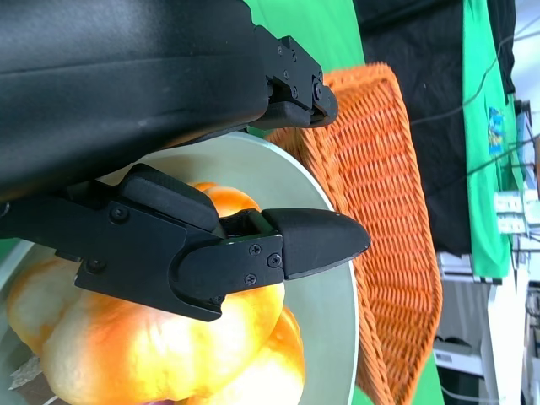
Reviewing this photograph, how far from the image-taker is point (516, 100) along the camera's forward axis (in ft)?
4.78

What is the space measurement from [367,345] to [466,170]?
0.69 meters

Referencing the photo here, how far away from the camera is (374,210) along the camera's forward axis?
0.39 metres

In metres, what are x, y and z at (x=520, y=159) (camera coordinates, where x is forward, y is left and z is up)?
(1.053, -0.792, 0.141)

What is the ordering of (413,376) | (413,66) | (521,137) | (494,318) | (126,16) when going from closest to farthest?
(126,16) < (413,376) < (413,66) < (494,318) < (521,137)

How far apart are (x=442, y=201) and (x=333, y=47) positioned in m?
0.59

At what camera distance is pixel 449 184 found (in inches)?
32.04

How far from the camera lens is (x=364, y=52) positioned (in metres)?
0.81

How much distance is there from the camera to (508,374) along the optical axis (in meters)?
1.05

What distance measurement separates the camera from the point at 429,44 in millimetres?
724

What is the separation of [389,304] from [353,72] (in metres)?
0.27

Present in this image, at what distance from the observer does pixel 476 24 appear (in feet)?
2.36

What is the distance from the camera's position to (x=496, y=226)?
2.669ft

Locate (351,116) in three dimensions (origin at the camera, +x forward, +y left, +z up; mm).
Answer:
(354, -81, 94)

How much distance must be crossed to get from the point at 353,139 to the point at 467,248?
0.66 metres

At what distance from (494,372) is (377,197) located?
0.91 m

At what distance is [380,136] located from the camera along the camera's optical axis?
0.36m

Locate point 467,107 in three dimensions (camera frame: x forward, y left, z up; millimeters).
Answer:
(732, -432, 216)

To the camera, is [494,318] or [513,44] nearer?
[494,318]

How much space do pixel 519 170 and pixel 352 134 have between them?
3.059 feet

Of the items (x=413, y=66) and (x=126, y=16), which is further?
(x=413, y=66)

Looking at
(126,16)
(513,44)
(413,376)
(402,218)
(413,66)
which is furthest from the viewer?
(513,44)

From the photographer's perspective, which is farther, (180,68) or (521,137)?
(521,137)
